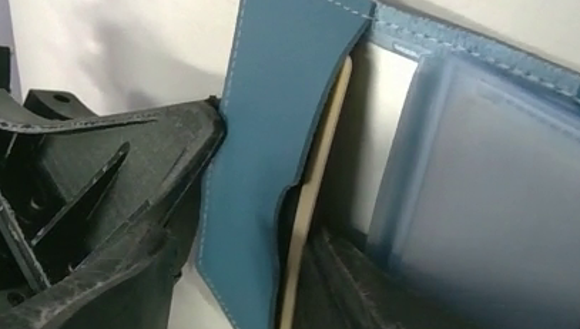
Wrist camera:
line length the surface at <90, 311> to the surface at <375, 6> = 8.1 centimetres
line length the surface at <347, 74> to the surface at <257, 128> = 3.8 centimetres
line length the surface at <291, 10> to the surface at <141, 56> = 13.8 centimetres
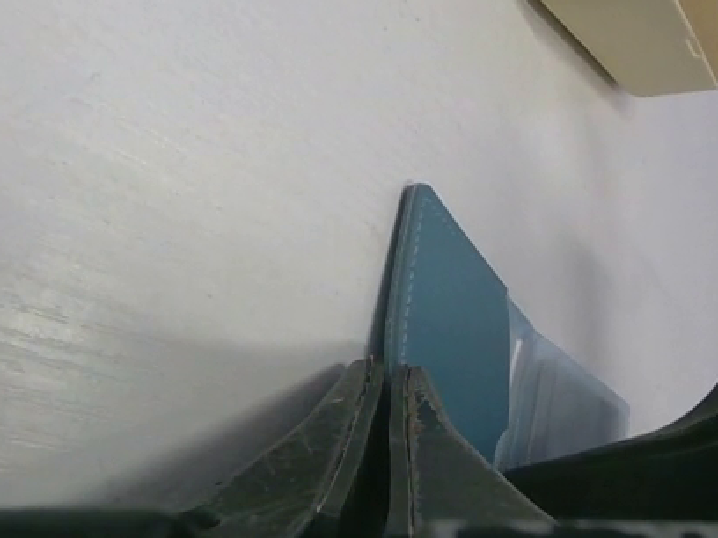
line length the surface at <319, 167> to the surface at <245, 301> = 3.3 centimetres
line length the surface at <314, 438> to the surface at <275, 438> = 3.4 centimetres
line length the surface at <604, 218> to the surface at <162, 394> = 25.3 centimetres
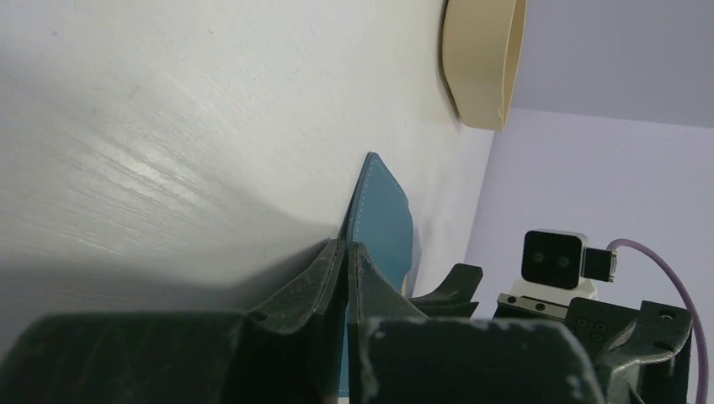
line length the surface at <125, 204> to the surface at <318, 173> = 7.1 centimetres
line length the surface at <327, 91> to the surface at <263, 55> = 3.5 centimetres
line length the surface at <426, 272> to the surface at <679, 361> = 21.6 centimetres
